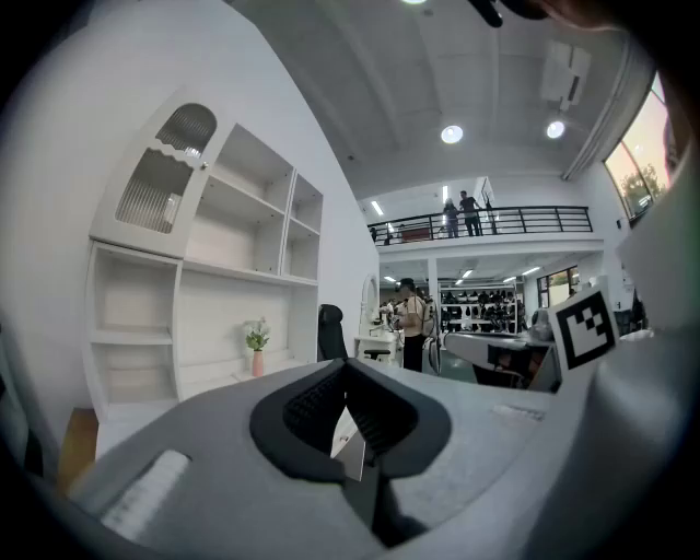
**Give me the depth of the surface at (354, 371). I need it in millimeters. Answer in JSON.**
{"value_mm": 98}

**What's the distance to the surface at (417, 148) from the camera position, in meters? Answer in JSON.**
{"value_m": 3.639}

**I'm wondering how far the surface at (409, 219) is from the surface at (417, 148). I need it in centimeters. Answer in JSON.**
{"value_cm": 208.6}

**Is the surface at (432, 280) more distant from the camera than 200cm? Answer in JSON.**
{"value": true}

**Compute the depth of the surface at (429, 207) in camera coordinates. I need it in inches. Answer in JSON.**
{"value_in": 186.3}

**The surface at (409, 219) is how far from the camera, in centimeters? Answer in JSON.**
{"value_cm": 477.9}

